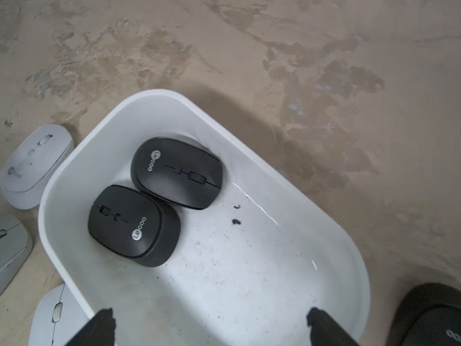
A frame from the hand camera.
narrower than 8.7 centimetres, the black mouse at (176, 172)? Yes
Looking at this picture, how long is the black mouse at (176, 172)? 9.2 centimetres
